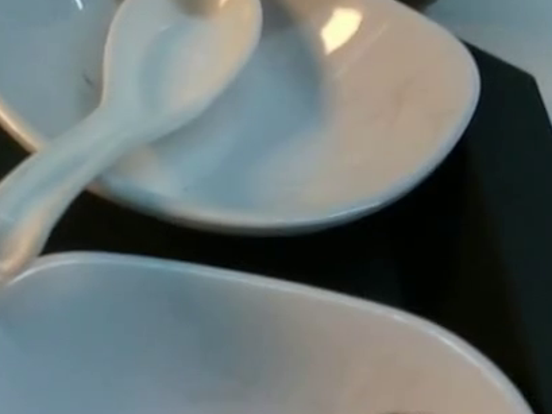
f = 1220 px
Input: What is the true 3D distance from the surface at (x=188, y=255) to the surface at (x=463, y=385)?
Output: Approximately 0.083 metres.
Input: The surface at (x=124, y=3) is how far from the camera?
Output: 0.345 metres, roughly.
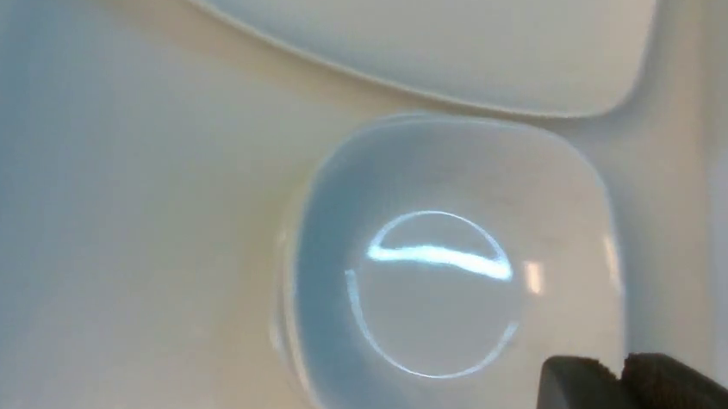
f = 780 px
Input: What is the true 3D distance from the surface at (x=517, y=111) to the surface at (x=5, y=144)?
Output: Approximately 0.211 metres.
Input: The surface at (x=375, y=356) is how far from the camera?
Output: 0.295 metres, roughly.
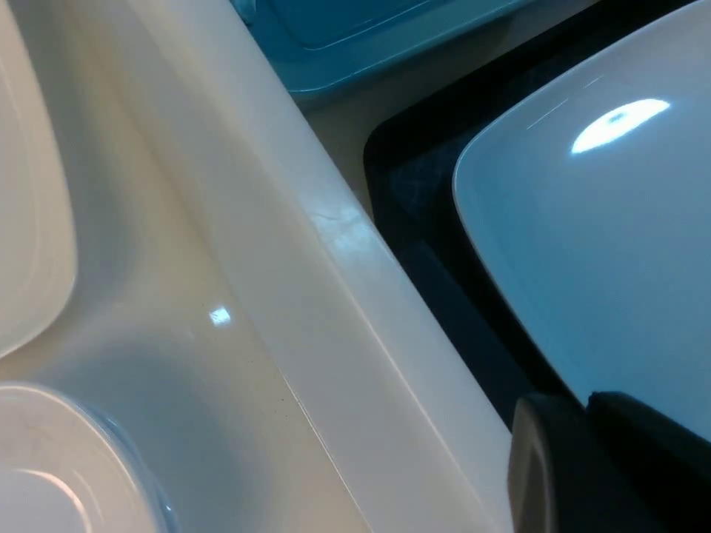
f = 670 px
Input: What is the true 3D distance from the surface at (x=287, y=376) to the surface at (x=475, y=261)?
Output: Approximately 0.113 metres.
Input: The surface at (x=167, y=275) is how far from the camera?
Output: 0.326 metres, roughly.
